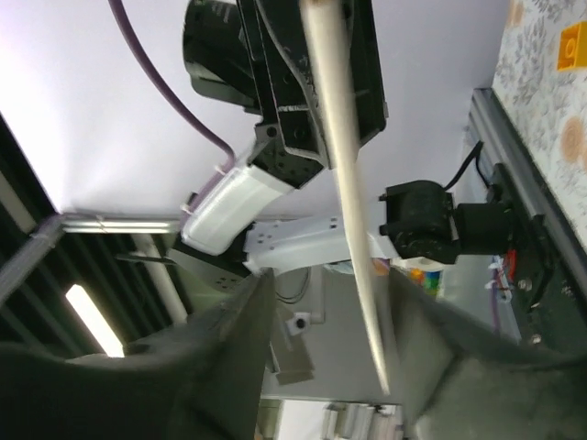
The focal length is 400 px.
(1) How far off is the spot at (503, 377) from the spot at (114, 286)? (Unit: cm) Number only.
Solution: 332.9
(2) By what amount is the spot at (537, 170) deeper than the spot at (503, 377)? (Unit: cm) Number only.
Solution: 34.8
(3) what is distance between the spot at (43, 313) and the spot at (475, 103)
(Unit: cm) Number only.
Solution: 267.0
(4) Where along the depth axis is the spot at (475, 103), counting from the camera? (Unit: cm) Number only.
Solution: 63.6
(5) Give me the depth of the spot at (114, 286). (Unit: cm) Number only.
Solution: 305.5
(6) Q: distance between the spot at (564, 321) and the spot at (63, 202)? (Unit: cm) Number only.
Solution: 103.1
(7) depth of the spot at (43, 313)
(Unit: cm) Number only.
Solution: 248.3
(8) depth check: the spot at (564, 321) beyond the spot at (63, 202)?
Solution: Nope
